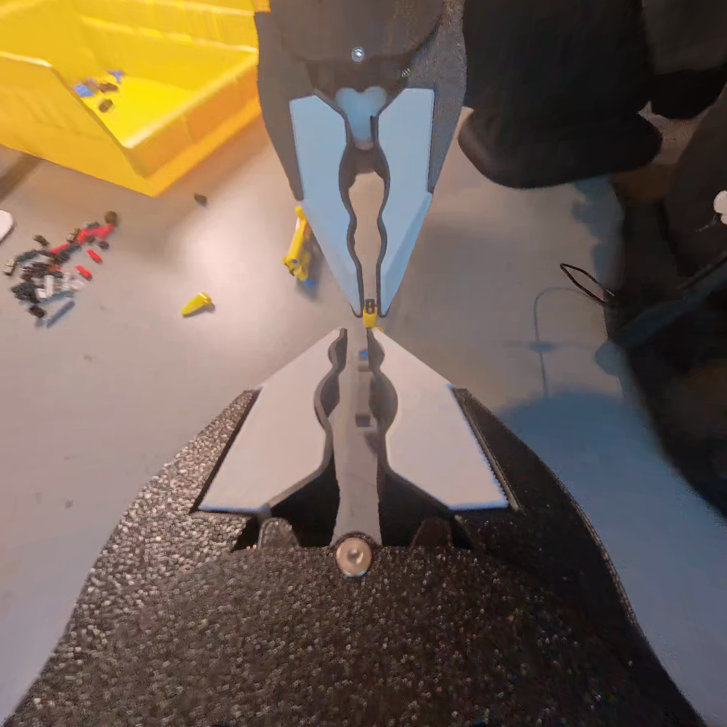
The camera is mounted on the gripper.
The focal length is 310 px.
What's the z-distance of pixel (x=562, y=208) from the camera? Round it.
About 0.27 metres.

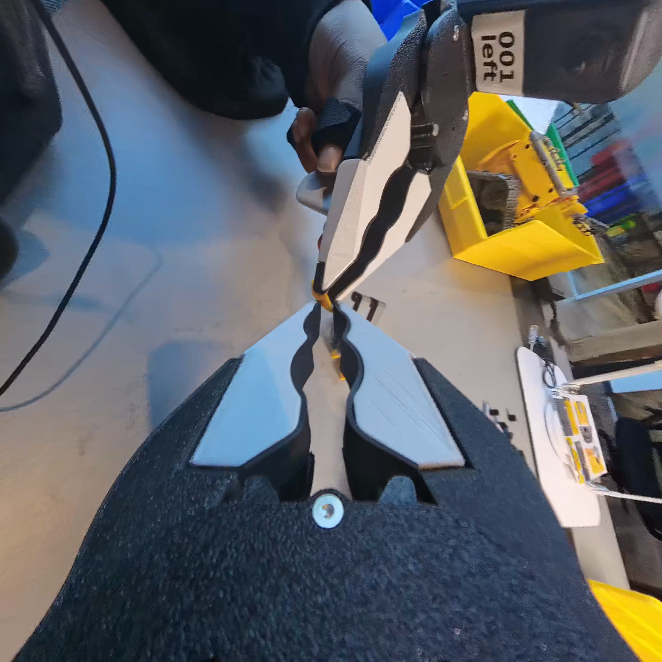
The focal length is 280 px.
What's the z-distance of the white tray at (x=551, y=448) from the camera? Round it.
About 0.37 metres.

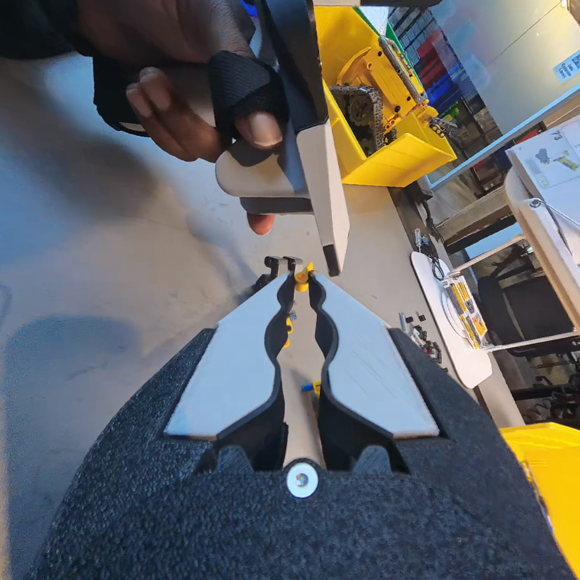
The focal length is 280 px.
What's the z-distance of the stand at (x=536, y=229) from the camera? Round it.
About 0.34 metres.

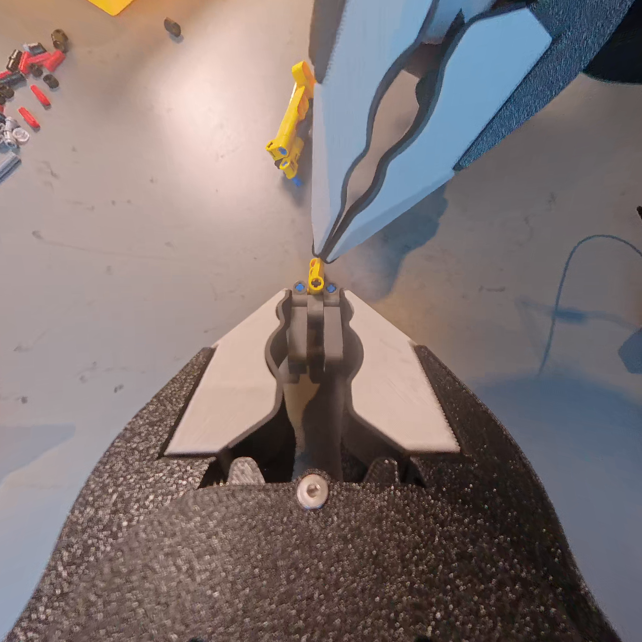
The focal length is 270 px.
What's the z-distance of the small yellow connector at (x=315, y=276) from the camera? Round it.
About 0.13 metres.

